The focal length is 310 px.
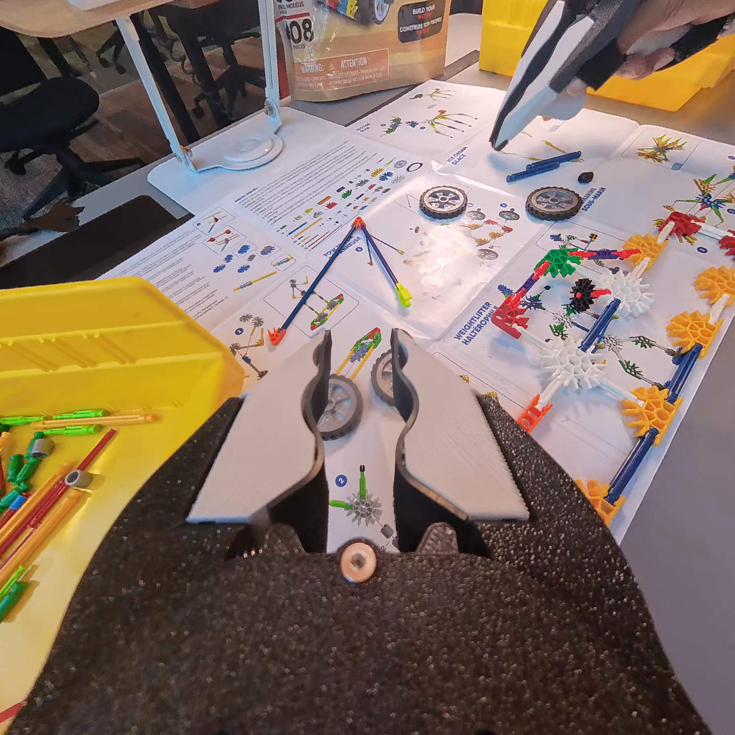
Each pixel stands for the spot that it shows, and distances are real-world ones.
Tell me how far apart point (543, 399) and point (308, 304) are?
18.4cm

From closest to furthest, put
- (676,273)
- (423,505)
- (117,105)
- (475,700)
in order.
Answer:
(475,700)
(423,505)
(676,273)
(117,105)

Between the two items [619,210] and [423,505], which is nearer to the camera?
[423,505]

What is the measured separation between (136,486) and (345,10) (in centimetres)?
56.1

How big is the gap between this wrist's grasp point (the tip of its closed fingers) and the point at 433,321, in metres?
0.099

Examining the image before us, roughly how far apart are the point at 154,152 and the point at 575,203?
2589 mm

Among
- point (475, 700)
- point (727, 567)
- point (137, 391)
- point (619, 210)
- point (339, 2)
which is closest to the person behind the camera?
point (475, 700)

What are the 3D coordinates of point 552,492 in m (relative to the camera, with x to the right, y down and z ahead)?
(0.041, 0.028, 0.068)

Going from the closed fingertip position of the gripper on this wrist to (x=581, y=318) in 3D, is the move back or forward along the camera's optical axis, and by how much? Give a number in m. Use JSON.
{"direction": "forward", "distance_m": 0.072}

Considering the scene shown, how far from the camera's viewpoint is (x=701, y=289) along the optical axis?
225mm

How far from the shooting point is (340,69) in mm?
420

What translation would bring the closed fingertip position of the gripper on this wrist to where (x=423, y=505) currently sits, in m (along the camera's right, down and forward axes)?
(0.013, 0.046, -0.082)

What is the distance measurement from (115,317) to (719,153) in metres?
0.525

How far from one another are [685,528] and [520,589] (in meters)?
0.179

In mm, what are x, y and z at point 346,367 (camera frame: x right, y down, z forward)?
(-15, 0, 221)

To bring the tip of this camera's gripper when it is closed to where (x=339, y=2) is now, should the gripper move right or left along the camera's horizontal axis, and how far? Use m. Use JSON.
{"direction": "left", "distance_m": 0.034}

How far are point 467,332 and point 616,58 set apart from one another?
0.833ft

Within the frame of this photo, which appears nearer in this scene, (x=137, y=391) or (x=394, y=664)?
(x=394, y=664)

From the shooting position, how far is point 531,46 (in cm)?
28.5

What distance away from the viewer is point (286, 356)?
0.231m

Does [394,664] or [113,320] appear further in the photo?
[113,320]

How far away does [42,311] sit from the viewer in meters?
0.143

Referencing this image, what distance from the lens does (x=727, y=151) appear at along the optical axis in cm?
30.3

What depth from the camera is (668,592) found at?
0.472 feet

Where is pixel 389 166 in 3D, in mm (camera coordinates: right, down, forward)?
(24, -225, 346)

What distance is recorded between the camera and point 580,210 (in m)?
0.281

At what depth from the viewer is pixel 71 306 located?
0.467 feet
